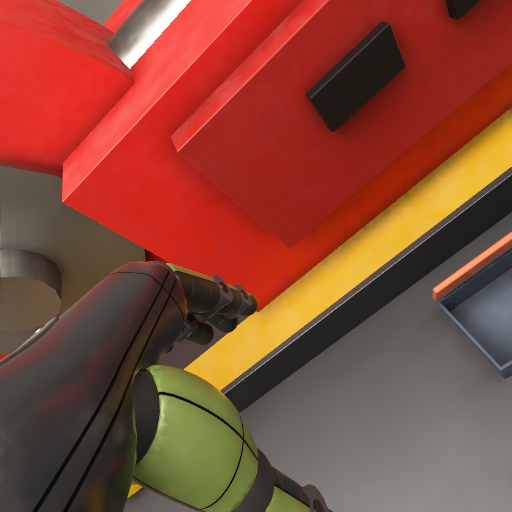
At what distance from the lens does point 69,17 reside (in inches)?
21.93

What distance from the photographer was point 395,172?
24.41 inches

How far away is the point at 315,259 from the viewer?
2.285ft

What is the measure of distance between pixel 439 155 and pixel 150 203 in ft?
1.590

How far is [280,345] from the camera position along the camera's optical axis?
0.679 metres

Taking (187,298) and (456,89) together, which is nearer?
(187,298)

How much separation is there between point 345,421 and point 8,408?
67.2 centimetres

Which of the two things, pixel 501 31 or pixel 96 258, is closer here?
pixel 501 31

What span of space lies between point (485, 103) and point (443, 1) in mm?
239

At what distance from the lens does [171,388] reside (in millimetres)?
94

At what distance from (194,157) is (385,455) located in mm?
541

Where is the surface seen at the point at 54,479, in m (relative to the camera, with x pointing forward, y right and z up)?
(0.064, -0.035, -0.038)

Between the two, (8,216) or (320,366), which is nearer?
(8,216)

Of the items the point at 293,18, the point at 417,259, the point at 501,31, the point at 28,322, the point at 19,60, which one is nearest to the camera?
the point at 293,18

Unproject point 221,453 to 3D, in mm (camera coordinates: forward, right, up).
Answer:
(97, -9, -52)

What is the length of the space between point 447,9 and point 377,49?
10.1cm

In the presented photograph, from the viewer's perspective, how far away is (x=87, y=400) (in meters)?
0.076

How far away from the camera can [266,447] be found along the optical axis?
716mm

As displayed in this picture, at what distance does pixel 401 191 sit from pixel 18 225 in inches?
24.35

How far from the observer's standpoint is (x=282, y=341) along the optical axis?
0.681 metres

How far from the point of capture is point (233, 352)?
2.417ft

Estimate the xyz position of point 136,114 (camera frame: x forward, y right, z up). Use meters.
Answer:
(0.432, -0.140, 0.165)

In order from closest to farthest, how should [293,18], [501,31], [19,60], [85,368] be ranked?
[85,368], [293,18], [19,60], [501,31]
